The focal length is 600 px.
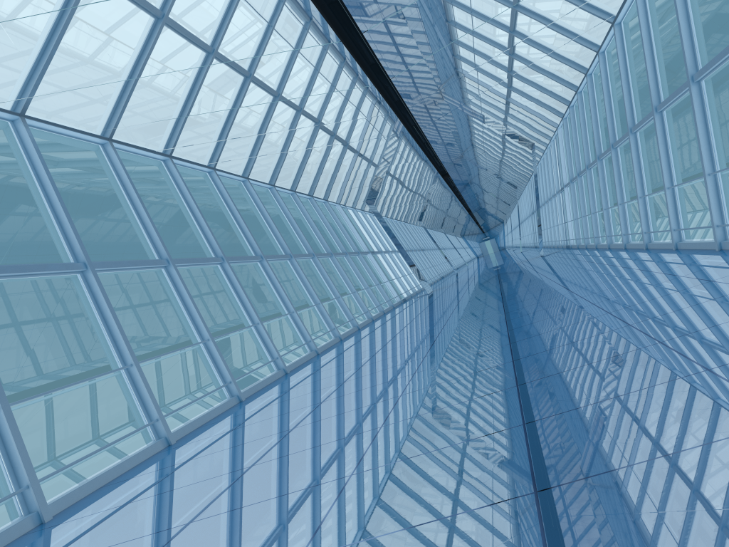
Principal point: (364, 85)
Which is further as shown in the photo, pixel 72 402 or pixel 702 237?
pixel 72 402

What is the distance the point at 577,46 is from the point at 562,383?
10186 mm

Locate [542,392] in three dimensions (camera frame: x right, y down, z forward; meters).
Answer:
(1.12, 1.93, 3.79)

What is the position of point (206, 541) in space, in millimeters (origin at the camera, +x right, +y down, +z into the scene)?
(-804, 2324, 3073)

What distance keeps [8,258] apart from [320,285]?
26402 mm

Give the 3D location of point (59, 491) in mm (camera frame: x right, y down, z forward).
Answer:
(-18663, 24840, 36875)

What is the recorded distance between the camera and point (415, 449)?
11.4 feet

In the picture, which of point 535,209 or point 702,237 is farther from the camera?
point 535,209

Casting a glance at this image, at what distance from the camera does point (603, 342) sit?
4.65 meters

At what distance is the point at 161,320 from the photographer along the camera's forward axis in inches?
1348

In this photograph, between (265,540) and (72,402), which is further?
(72,402)

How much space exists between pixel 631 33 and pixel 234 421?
28.4 m

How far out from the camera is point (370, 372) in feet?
23.6

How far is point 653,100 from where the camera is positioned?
34.2 feet

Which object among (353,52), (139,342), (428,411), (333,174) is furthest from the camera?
(139,342)

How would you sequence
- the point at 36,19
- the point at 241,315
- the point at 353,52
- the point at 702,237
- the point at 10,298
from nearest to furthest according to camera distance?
the point at 36,19
the point at 353,52
the point at 702,237
the point at 241,315
the point at 10,298

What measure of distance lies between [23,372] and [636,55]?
138 feet

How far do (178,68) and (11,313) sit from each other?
4333 cm

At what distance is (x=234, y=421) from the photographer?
6909 mm

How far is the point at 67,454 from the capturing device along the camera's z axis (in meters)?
37.0

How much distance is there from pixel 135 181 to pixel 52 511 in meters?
36.9

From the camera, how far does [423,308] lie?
16.1 metres

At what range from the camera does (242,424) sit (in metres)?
6.51
